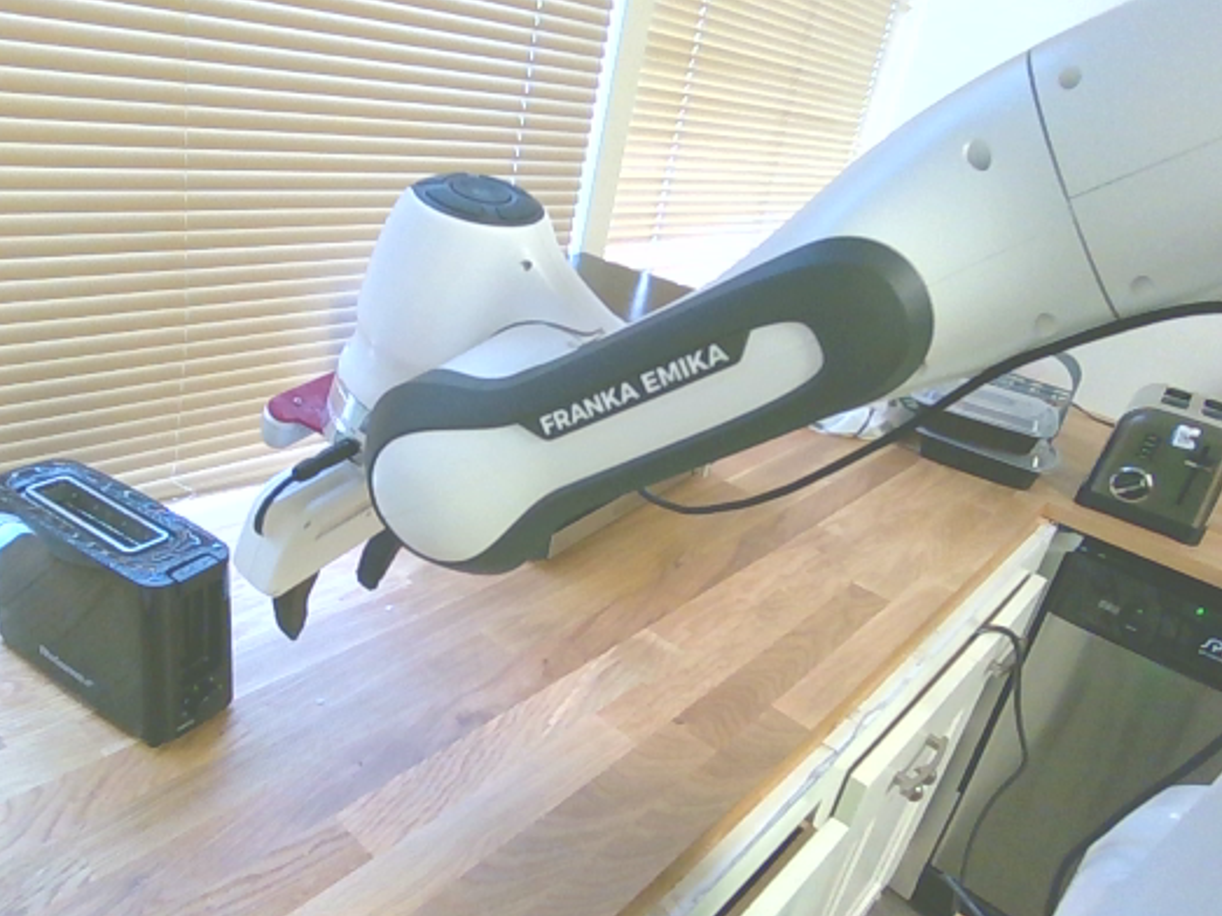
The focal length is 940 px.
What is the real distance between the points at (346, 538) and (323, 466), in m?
0.08
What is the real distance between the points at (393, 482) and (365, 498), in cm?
17.0
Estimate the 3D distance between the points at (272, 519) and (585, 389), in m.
0.24
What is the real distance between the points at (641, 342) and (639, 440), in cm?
3.9
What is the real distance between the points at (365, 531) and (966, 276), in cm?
39.9
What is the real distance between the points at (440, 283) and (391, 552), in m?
0.29
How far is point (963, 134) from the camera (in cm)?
32.5
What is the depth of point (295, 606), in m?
0.62
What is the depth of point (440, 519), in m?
0.41
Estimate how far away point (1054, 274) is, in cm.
31.7
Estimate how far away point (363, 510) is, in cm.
58.6
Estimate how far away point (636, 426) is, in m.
0.37
